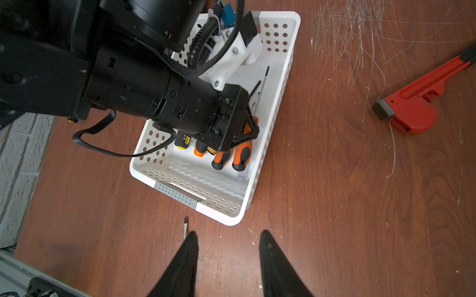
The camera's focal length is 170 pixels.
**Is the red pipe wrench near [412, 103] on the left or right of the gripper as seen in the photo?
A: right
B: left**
A

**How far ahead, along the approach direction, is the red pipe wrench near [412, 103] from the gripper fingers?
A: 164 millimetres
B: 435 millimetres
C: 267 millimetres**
A

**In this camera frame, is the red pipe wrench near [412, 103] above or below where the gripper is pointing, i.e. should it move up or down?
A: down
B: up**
B

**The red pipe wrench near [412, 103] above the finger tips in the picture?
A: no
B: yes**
B

